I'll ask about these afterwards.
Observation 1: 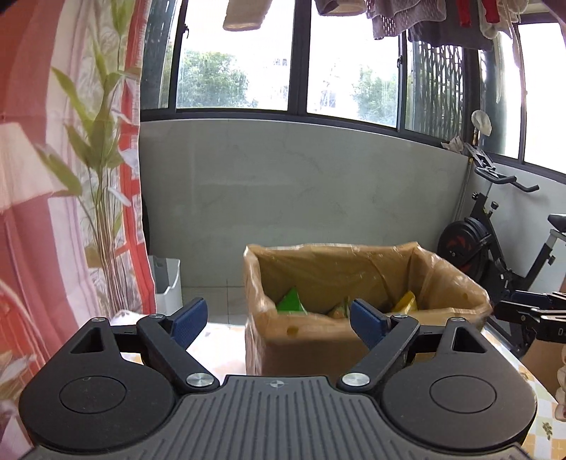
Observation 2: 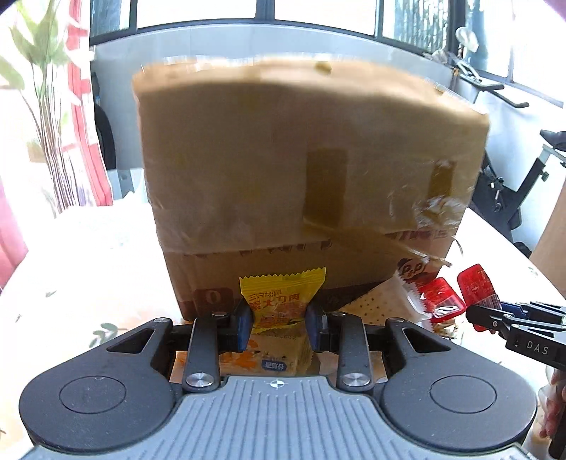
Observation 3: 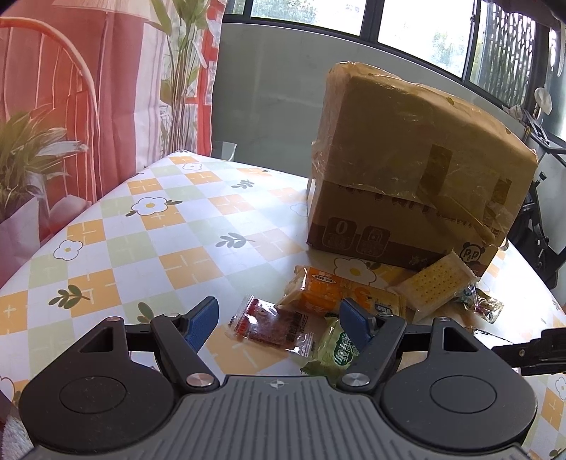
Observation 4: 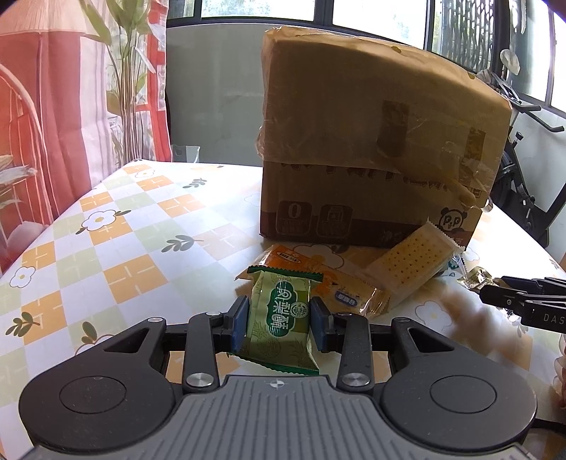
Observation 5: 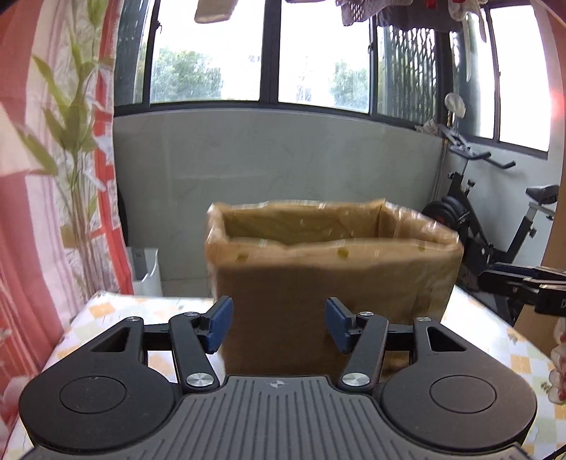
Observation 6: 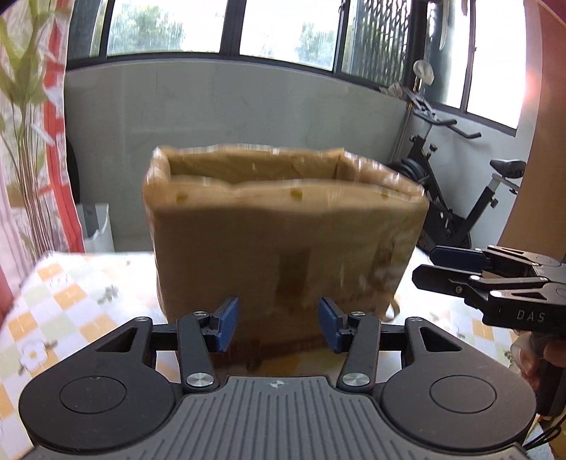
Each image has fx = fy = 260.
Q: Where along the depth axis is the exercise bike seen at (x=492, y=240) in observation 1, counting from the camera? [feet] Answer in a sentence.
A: That's 4.0 ft.
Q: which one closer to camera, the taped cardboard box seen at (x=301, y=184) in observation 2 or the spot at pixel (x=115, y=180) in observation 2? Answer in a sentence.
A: I'd say the taped cardboard box seen at (x=301, y=184) in observation 2.
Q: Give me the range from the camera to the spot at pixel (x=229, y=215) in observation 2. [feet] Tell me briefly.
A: Depth: 0.6 ft.
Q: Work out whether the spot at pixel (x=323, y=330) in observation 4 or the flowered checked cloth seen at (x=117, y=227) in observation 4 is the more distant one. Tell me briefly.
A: the flowered checked cloth seen at (x=117, y=227) in observation 4
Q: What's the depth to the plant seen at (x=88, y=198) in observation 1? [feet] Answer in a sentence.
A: Its depth is about 1.5 ft.
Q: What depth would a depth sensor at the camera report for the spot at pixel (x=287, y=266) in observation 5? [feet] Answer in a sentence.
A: The spot at pixel (x=287, y=266) in observation 5 sits about 0.7 ft away.
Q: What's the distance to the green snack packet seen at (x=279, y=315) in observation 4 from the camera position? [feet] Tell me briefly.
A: Looks like 0.4 ft.
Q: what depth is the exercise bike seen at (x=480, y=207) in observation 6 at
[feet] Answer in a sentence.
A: It's roughly 3.6 ft from the lens.
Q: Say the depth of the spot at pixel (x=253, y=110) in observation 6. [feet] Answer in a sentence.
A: It's about 4.4 ft away.
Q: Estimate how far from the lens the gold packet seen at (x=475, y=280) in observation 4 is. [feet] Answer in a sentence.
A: The camera is 0.8 ft from the gold packet seen at (x=475, y=280) in observation 4.
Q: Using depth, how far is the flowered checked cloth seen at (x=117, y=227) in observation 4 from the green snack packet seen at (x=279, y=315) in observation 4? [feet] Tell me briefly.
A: Estimated: 0.9 ft.
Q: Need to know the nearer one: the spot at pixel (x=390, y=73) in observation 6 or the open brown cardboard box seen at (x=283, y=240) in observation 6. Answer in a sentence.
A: It looks like the open brown cardboard box seen at (x=283, y=240) in observation 6 is nearer.
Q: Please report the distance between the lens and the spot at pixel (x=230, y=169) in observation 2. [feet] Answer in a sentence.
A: It's 0.5 ft away.
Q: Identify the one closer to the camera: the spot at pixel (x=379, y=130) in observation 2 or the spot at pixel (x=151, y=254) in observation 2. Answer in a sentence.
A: The spot at pixel (x=379, y=130) in observation 2 is the nearer one.
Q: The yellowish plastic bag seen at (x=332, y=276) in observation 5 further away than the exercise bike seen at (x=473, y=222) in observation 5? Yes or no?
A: no
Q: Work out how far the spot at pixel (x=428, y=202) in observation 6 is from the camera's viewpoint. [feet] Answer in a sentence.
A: I'd say 0.9 ft.
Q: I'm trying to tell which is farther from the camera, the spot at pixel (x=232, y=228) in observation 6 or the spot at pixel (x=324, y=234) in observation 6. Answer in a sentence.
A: That's the spot at pixel (x=324, y=234) in observation 6.
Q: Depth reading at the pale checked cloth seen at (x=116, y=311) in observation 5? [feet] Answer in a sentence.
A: It's about 1.5 ft away.
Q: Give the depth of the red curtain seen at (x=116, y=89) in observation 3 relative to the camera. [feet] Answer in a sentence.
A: It's roughly 1.1 ft from the lens.
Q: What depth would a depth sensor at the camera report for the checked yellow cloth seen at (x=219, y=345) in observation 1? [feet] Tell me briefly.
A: Looks like 1.6 ft.
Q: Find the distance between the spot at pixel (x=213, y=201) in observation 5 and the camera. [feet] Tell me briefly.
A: 4.7 ft or so.
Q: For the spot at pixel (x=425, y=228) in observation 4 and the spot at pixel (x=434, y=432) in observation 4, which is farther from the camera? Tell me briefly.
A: Probably the spot at pixel (x=425, y=228) in observation 4.
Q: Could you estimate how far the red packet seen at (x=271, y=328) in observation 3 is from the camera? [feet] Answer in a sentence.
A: The depth is 0.7 ft.
